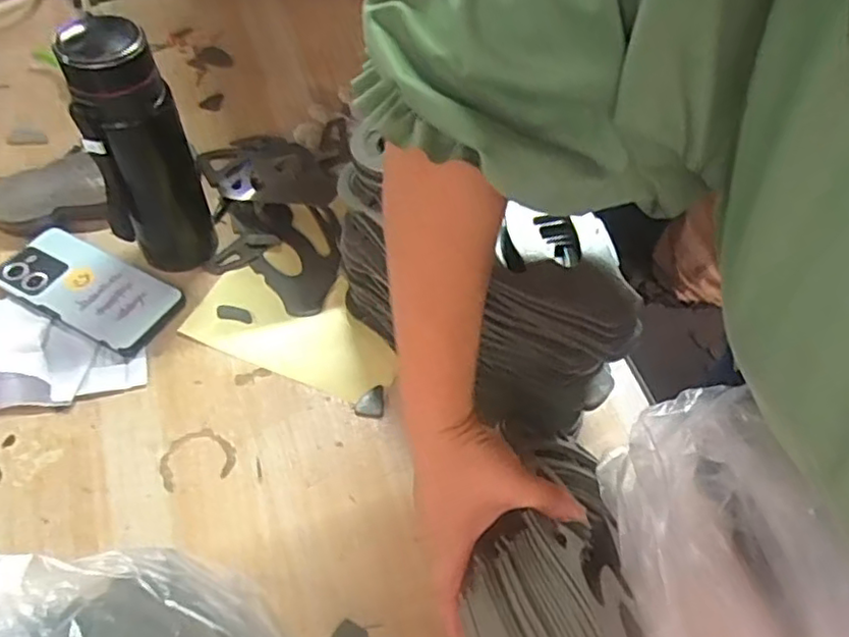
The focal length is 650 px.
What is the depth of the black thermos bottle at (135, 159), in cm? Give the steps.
Edges: (89, 14), (180, 272)
Actual size ≈ 23.6 cm
Apparent size = √((180 − 89)² + (272 − 14)²) = 274 px
Distance from the camera = focal length × actual size / apparent size = 650 × 23.6 / 274 = 56.0 cm
